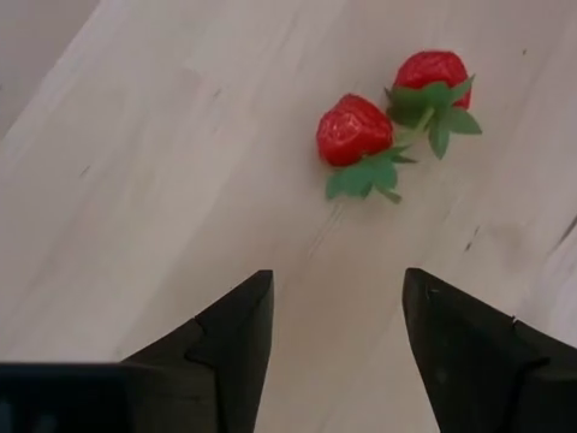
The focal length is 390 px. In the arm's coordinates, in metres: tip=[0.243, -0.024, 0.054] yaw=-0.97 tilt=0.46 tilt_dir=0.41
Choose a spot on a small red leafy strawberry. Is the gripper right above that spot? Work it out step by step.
Small red leafy strawberry: at (355, 131)
Where the gripper would land: (304, 278)
Error right in the picture ≈ 0.015 m
Error up in the picture ≈ 0.056 m
Picture right, in the arm's axes = (cos(yaw), sin(yaw)) = (cos(-0.97), sin(-0.97)) = (0.565, -0.825)
Picture up, in the arm's axes = (-sin(yaw), cos(yaw)) = (0.825, 0.565)
Move = error right · picture right + error up · picture up = 0.015 · (0.565, -0.825) + 0.056 · (0.825, 0.565) = (0.055, 0.019) m
New position = tip + move = (0.243, -0.024) + (0.055, 0.019) = (0.298, -0.005) m
Distance to move = √(0.055² + 0.019²) = 0.058 m
Lined up (within 0.02 m)? 0.058 ≥ 0.02, so no
